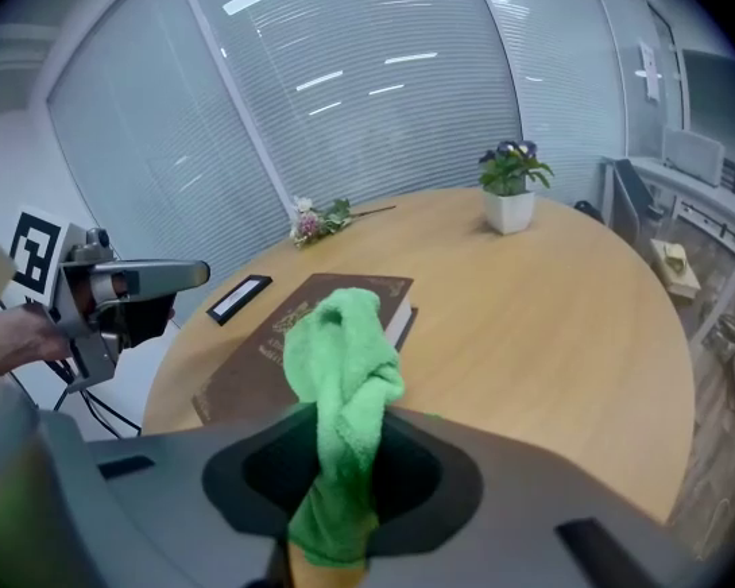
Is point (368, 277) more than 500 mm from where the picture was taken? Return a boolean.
false
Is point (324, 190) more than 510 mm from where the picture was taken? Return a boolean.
true
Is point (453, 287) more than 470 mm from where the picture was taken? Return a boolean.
false
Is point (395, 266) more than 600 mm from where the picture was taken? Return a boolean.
false
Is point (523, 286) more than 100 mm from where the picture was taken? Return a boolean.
true
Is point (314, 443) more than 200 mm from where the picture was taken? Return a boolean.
false
